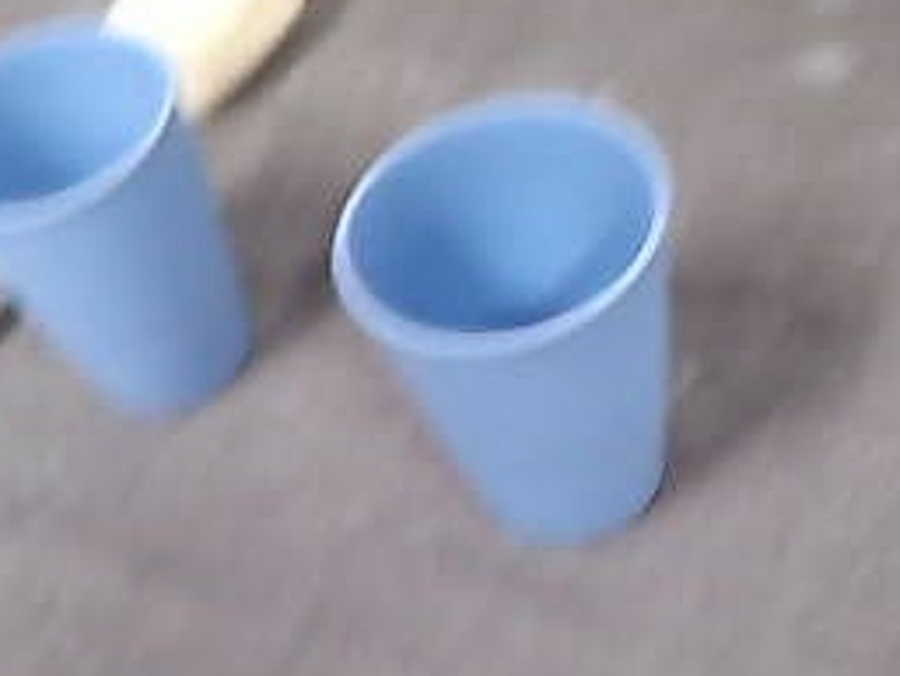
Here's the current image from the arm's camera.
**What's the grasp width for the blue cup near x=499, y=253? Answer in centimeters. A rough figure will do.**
Just about 8 cm.

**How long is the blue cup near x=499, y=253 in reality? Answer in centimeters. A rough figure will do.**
My estimate is 12 cm.

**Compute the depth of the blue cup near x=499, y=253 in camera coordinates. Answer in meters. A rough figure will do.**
Depth: 0.44 m.

